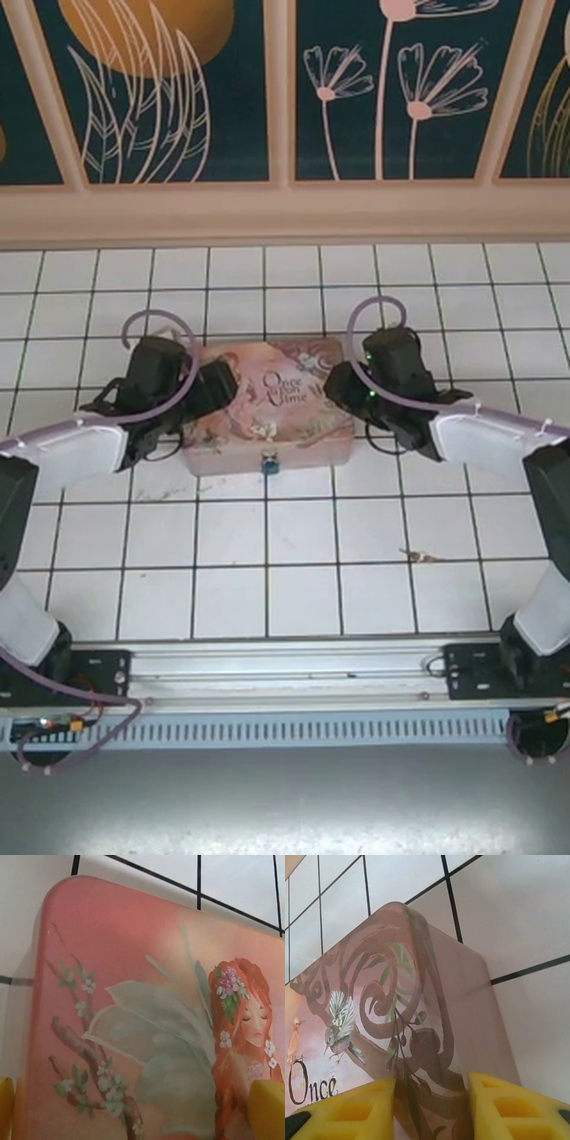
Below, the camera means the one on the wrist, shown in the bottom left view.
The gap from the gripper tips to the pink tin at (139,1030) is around 25 mm.
